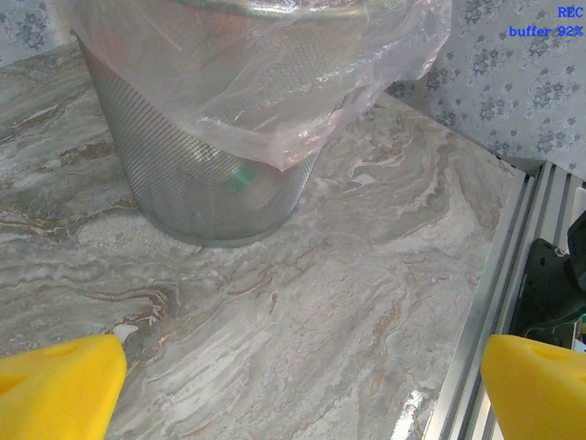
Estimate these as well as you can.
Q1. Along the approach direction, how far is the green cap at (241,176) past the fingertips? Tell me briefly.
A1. Looking down the gripper's axis, the fingertips are behind the green cap at (241,176) by 0.239m.

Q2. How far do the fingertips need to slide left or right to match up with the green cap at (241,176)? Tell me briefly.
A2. The off-center distance of the green cap at (241,176) from the gripper centerline is 0.054m left.

